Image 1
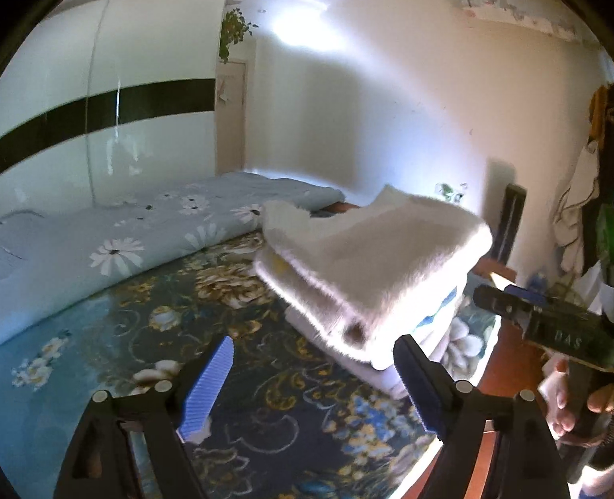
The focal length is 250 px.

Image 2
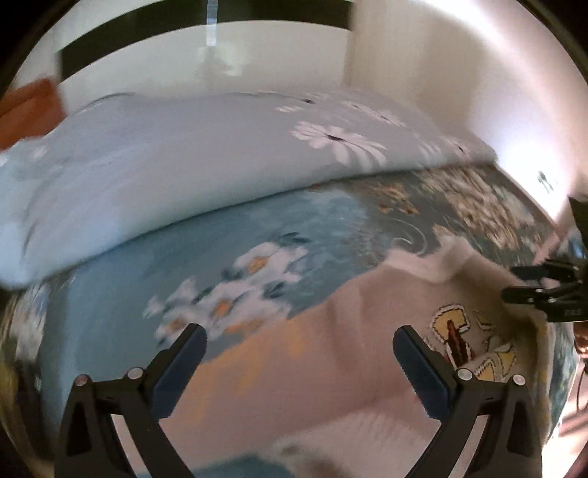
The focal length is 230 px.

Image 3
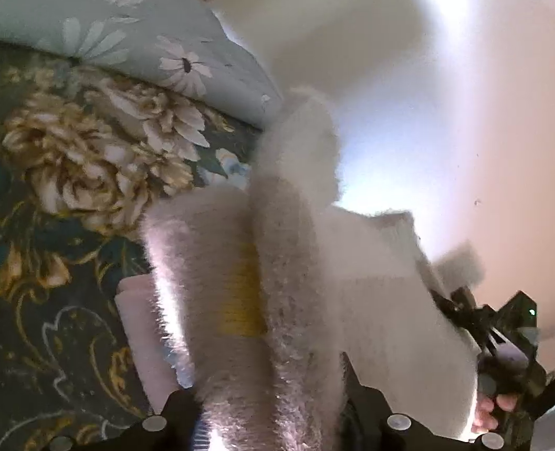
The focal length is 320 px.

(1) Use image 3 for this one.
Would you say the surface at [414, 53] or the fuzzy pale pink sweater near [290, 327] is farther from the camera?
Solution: surface at [414, 53]
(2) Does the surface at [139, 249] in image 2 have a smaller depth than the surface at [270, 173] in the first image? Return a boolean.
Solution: true
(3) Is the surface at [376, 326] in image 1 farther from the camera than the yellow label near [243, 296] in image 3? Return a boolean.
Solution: true
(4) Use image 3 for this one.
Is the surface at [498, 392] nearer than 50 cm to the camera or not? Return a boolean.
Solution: true
